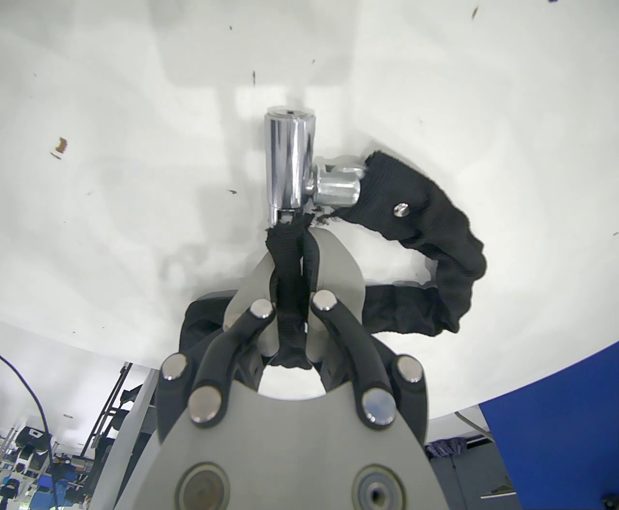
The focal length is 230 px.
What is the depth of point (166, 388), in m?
0.065
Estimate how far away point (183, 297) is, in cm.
16.0
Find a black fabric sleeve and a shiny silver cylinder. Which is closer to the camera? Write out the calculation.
Black fabric sleeve: at (435, 229), depth ≈ 10.6 cm
Shiny silver cylinder: at (288, 130), depth ≈ 8.1 cm
Depths: 8.1 < 10.6
Answer: shiny silver cylinder
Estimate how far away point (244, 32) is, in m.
0.074
